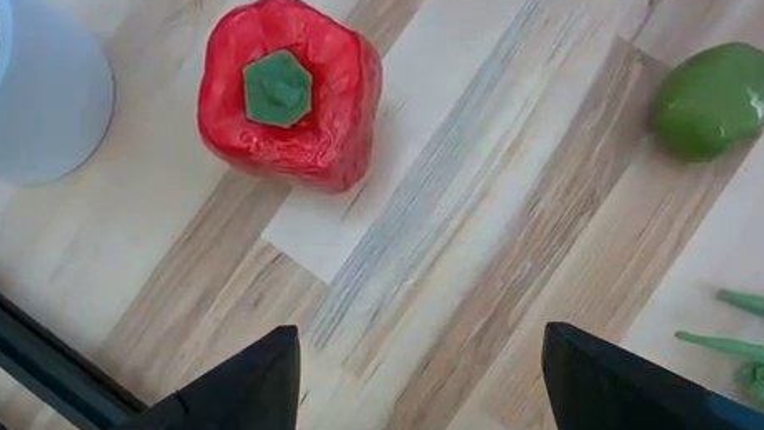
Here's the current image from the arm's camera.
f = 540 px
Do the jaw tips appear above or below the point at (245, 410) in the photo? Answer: Above.
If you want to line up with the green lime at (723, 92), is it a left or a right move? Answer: Right.
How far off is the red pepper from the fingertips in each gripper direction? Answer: 40 millimetres left / 45 millimetres up / 110 millimetres forward.
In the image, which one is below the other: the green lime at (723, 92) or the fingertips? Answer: The fingertips.
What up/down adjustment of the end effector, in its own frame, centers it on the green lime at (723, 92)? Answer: 43 millimetres up.
